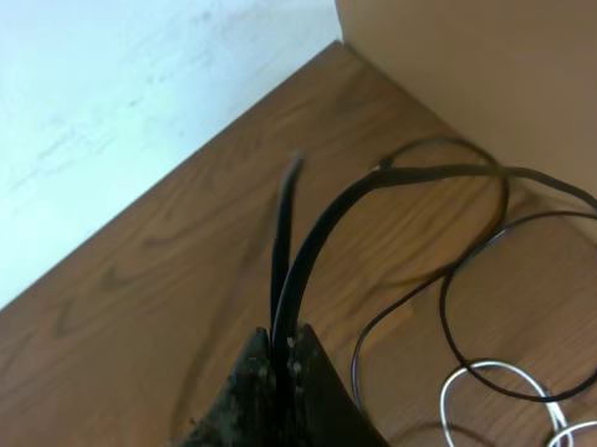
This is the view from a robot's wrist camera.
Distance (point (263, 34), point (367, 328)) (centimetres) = 38
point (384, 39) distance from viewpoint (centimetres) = 49
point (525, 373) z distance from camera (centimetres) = 39
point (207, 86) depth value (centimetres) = 52
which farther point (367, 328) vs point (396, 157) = point (396, 157)
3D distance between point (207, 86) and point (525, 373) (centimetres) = 48
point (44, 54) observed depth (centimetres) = 37
